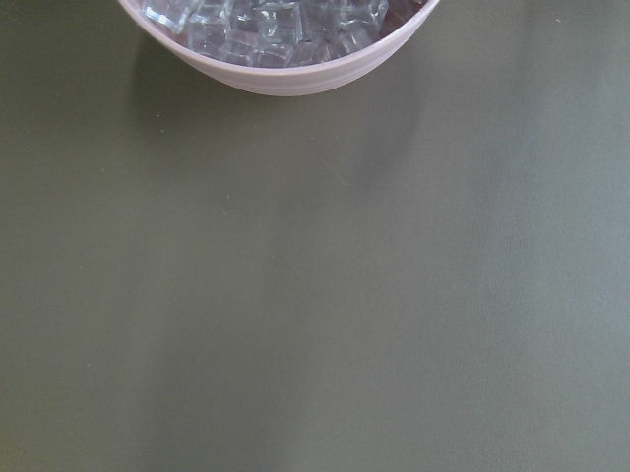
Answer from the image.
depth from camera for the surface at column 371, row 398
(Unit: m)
0.287 m.
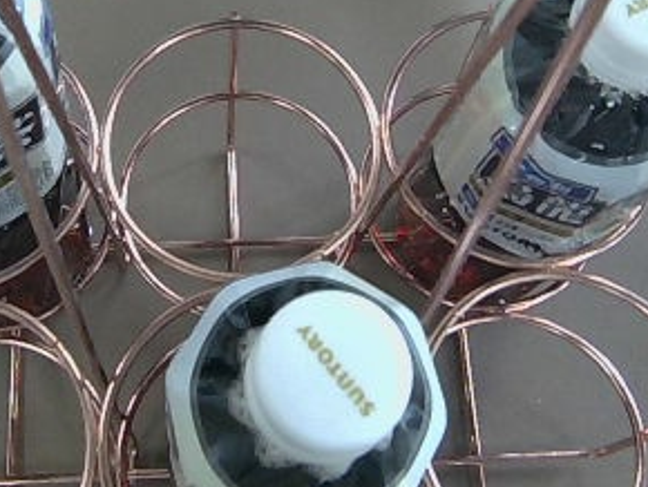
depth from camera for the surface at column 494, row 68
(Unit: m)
0.263 m.
